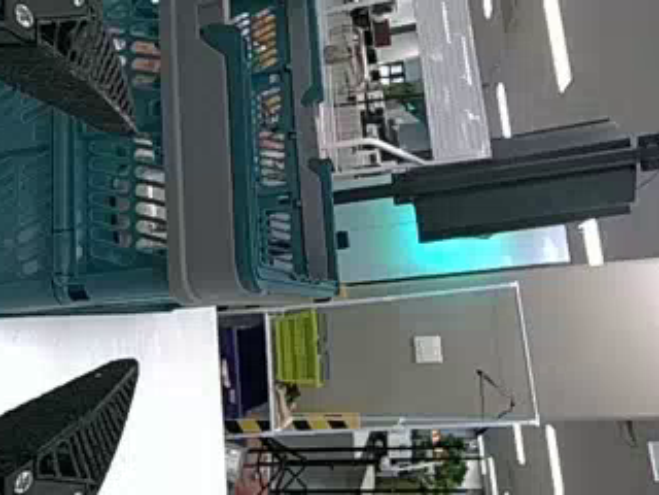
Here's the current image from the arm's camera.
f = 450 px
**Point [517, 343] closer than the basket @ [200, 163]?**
nope

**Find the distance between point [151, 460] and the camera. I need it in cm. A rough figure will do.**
55 centimeters

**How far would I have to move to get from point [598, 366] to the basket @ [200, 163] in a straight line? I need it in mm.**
2274 millimeters

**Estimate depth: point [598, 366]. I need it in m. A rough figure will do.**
2.06 meters

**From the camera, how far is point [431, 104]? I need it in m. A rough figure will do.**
1.62 meters

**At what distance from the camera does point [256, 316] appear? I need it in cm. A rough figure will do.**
208 centimeters

